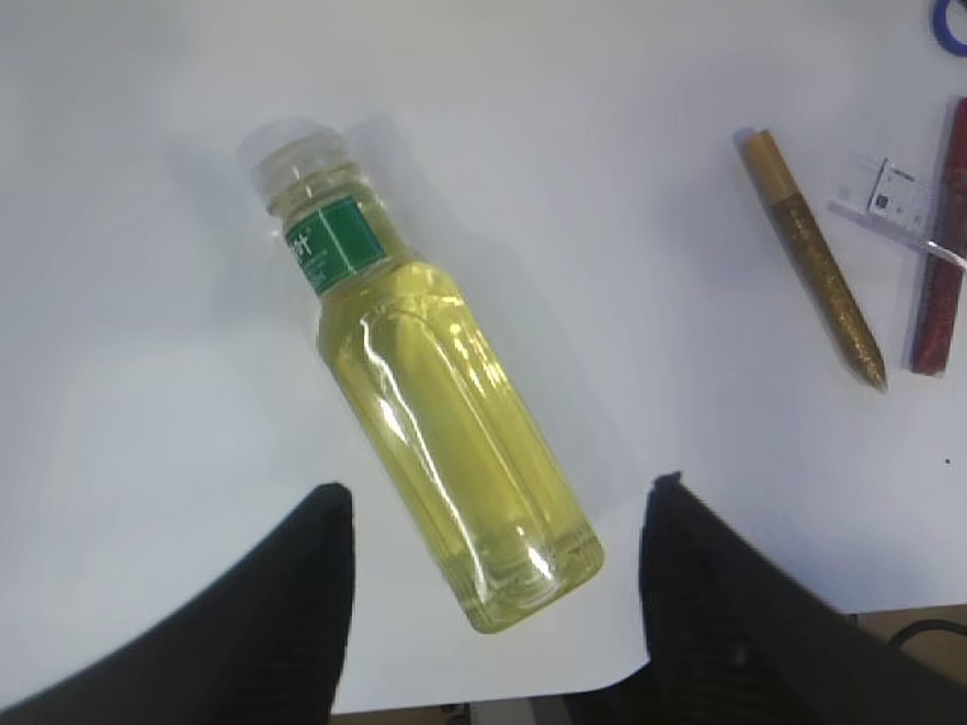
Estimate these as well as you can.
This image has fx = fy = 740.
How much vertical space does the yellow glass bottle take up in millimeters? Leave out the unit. 63
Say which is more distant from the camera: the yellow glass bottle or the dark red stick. dark red stick
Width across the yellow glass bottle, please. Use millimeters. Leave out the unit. 57
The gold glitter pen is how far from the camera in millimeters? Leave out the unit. 335
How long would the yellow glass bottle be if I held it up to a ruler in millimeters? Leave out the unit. 231
